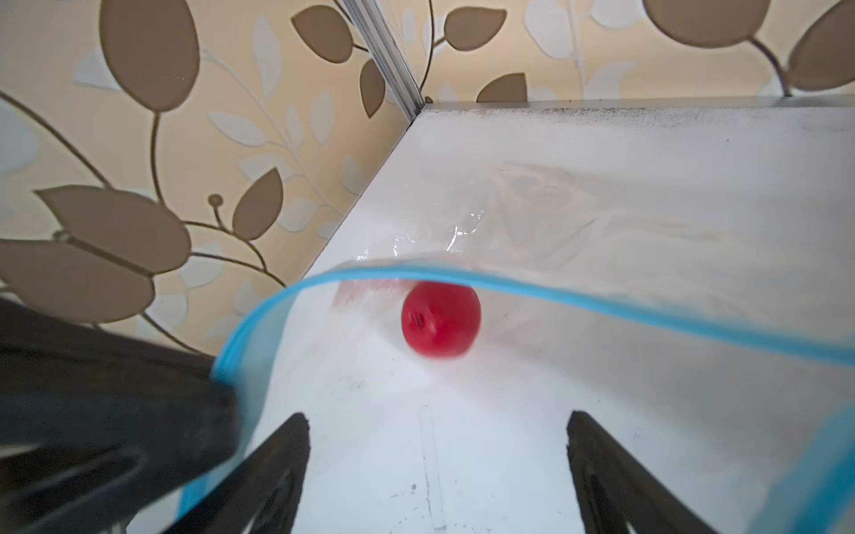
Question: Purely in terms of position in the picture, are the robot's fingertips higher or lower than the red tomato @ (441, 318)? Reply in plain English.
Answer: The robot's fingertips are lower in the picture.

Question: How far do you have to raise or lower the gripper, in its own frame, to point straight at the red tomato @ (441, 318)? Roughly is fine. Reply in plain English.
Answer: It's 5 cm down in the gripper's frame.

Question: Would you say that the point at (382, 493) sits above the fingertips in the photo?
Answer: No.

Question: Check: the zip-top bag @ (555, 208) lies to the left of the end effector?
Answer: No.

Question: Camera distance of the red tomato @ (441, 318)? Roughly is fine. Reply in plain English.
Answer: Approximately 22 cm.

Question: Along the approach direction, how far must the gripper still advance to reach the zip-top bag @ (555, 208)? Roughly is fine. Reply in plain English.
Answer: Something like 26 cm.

